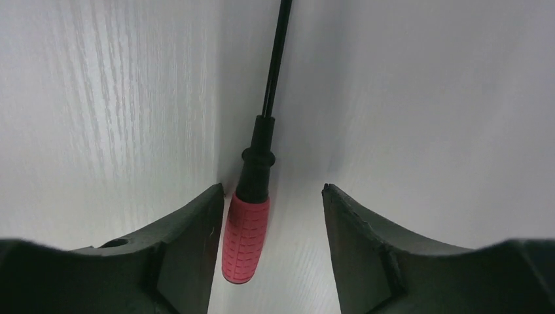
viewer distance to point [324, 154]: 15.0 cm
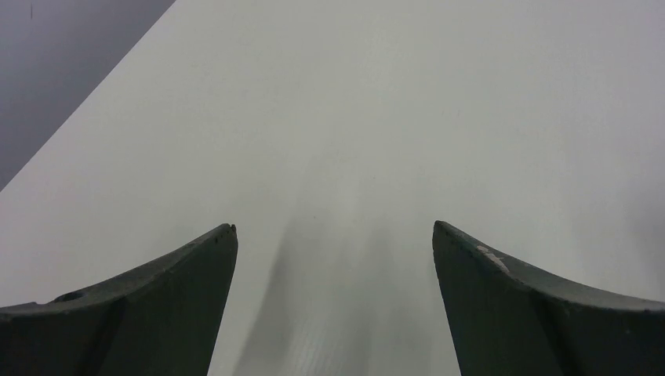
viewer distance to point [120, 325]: 6.8 cm
